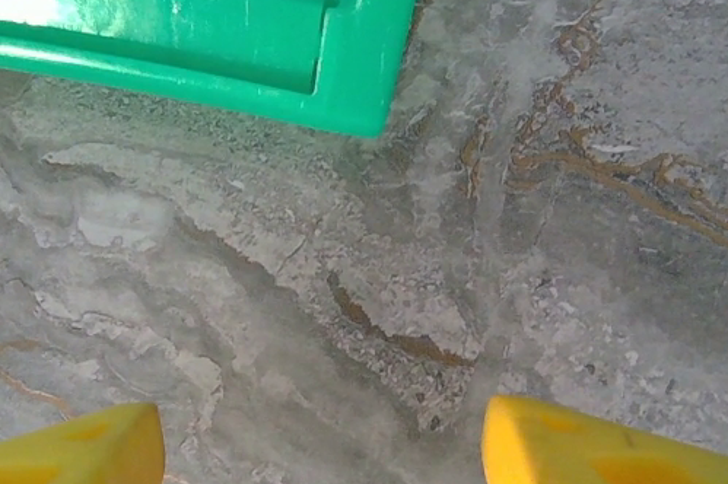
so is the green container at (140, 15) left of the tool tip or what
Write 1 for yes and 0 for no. 1
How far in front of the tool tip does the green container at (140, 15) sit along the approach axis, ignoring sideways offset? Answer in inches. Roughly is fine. 2
